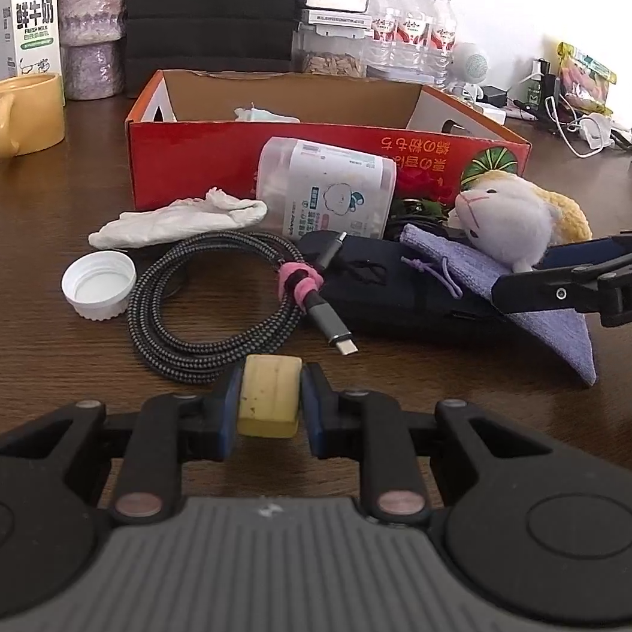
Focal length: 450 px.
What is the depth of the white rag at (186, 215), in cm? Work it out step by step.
Physical size ≈ 11.0 cm
Edges: (88, 235), (262, 201)
Size in the image = √((262 - 88)² + (235 - 201)²) = 177 px
Depth = focal length · physical size / size in the image = 450 · 11.0 / 177 = 28.0 cm
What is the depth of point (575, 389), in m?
0.20
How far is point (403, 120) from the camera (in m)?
0.53
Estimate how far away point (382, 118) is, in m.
0.53
